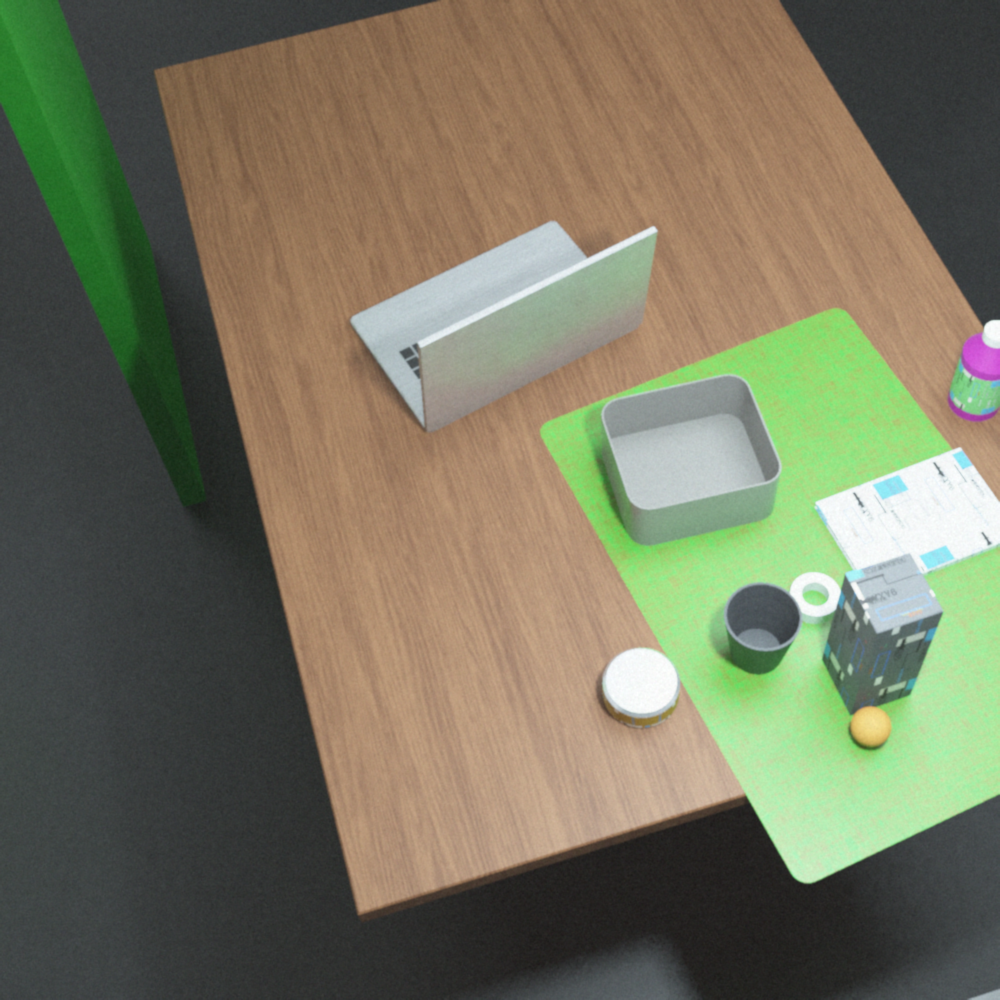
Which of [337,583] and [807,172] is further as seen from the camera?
[807,172]

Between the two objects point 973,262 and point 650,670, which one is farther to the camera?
point 973,262

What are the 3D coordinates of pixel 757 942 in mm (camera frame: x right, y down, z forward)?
(388, 667, 2212)

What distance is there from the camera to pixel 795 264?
1.969 metres

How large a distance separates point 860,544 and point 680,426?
27.0 centimetres

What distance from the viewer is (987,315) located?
2.834 meters

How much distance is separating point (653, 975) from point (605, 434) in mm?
912

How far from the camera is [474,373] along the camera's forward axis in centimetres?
178.6

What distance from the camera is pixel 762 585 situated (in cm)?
161.2

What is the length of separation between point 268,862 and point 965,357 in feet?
4.330

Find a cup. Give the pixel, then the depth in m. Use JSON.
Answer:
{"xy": [761, 626], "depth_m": 1.666}

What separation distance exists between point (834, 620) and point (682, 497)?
0.930 ft

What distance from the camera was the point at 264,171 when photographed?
2127 mm

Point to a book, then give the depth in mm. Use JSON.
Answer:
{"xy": [916, 515], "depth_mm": 1733}

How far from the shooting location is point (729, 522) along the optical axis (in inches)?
68.50

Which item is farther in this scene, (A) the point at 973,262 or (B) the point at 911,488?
(A) the point at 973,262

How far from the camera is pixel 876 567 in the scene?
1.488 metres

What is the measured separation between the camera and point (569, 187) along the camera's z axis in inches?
81.58

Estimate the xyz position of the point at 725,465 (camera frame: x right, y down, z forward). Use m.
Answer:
(0.276, -0.042, 1.796)
